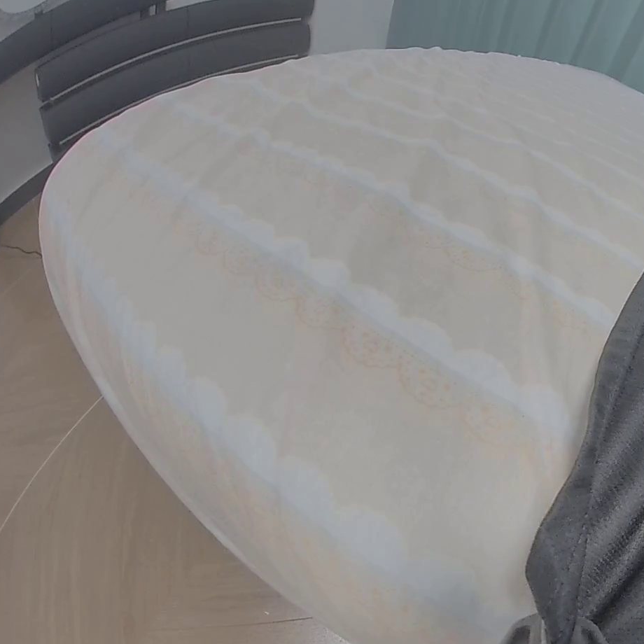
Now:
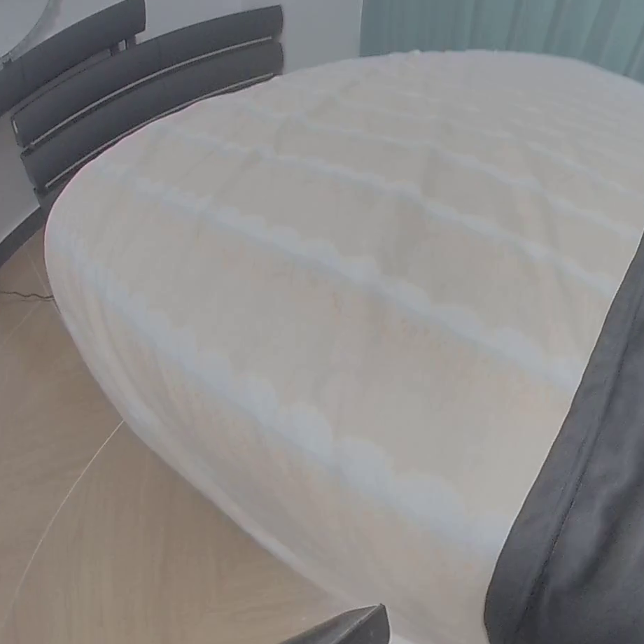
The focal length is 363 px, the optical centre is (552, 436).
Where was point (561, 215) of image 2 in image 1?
[556, 230]
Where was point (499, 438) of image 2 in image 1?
[451, 474]
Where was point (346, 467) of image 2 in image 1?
[286, 489]
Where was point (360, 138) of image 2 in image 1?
[359, 132]
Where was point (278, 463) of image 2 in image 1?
[222, 476]
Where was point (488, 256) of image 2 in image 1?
[469, 269]
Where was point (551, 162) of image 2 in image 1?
[555, 174]
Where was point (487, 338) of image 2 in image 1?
[454, 360]
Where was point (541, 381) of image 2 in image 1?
[506, 412]
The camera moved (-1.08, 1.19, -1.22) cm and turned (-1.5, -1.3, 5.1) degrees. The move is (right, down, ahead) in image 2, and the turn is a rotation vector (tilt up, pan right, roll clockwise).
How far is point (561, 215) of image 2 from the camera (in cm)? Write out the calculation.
In image 1: (556, 230)
Lens distortion: too large to triangulate
Depth ≈ 22.4 cm
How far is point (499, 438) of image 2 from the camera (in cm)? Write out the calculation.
In image 1: (451, 474)
Lens distortion: small
Corrected for the turn = (451, 474) rotated by (1.5, 1.3, -5.1) degrees = (463, 473)
Shift in x = 463 - 499 = -36 px
Pixels from centre = 463 - 552 = -89 px
Depth = (focal length * move right - pixels from centre * move ahead) / shift = (363 * (-1.08) - (-89) * (-1.22)) / (-36) = (-392.04 - 108.58) / (-36) = -500.62 / (-36) = 13.9 cm
